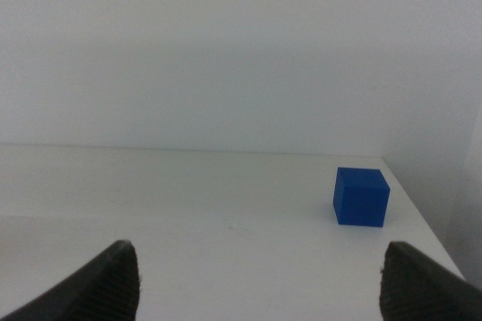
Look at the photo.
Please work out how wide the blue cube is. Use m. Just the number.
0.061
